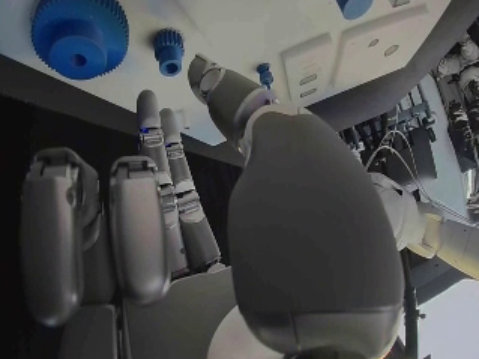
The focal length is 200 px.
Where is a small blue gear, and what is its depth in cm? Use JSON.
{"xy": [170, 48], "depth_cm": 12.3}
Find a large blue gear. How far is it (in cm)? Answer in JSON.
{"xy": [80, 27], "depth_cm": 8.3}
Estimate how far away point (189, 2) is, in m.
0.099
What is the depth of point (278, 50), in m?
0.177
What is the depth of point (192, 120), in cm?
26.5
